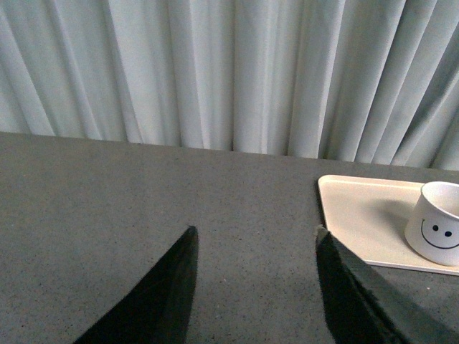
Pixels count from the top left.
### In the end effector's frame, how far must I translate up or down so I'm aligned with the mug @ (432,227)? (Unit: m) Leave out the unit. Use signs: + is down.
+0.187

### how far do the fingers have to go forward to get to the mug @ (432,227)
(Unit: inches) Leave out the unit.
8.8

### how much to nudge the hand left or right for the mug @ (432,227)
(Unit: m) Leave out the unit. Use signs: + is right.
+0.271

